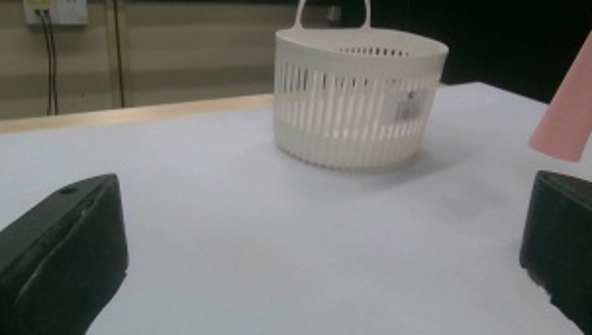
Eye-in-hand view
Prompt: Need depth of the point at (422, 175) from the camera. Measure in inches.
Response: Close to 14.7 in.

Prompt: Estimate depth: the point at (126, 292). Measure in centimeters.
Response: Approximately 21.7 cm.

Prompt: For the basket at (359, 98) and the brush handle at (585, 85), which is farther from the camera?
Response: The basket lies farther out.

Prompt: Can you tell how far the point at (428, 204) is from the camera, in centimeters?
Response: The depth is 32.8 cm.

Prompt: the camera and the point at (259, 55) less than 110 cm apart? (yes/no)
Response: No

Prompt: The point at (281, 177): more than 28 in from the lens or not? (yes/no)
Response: No

